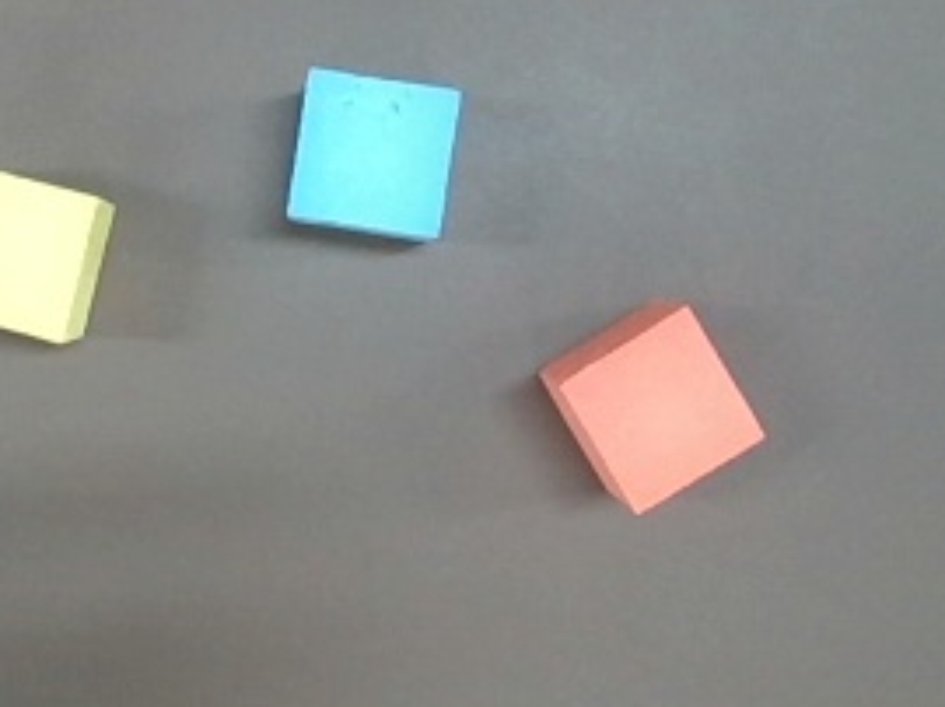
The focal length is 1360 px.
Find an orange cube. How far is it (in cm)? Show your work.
Location: (652, 404)
Edges: (578, 449), (722, 363)
Span in pixels = √((722 − 578)² + (449 − 363)²) = 168 px
Physical span ≈ 6.6 cm
Distance from the camera = focal length × physical span ÷ span in pixels = 1360 × 6.6 ÷ 168 = 53.4 cm
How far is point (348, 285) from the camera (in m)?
0.595
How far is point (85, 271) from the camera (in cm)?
55.1
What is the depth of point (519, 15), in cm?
58.6
